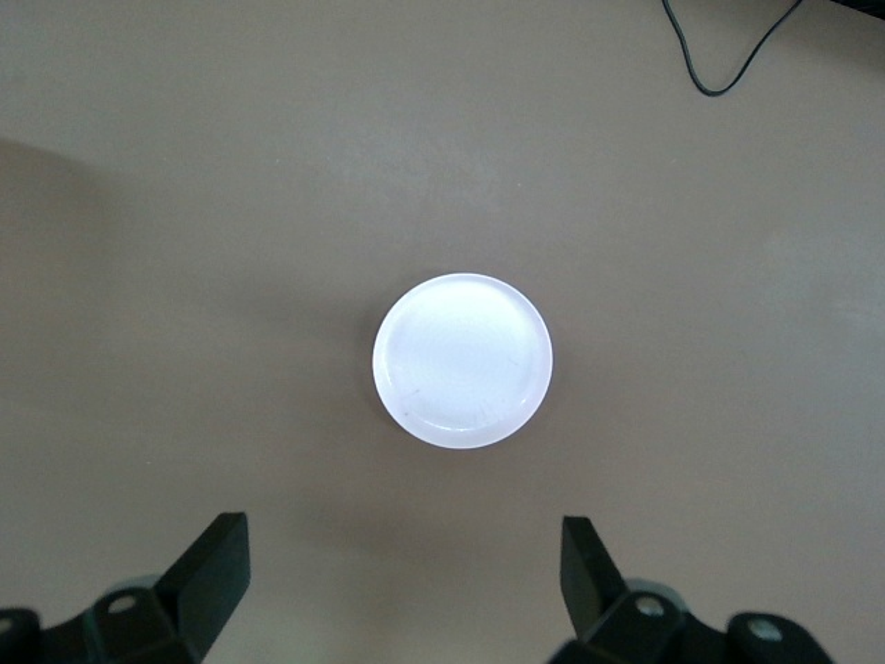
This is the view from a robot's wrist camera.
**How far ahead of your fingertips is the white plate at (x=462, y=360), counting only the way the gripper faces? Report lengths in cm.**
40.5 centimeters

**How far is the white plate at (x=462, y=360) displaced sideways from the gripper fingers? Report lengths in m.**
right: 0.032 meters

